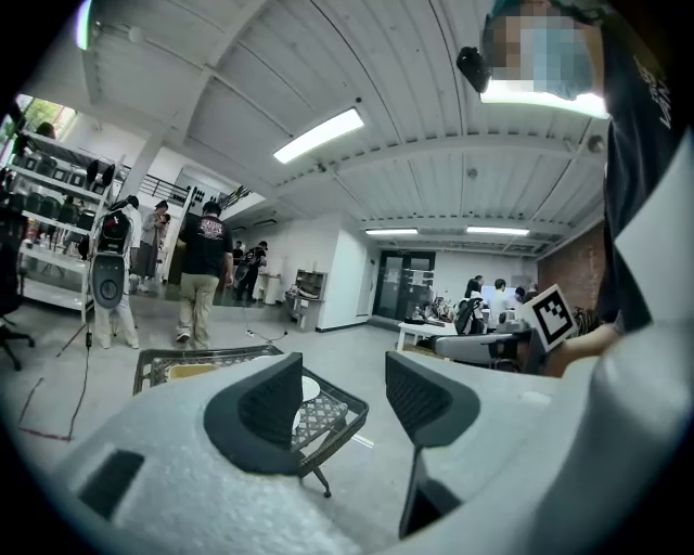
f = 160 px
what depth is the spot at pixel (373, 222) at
Approximately 4.10 m
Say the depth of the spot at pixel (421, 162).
Approximately 1.91 m
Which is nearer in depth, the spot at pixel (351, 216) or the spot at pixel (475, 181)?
The spot at pixel (475, 181)
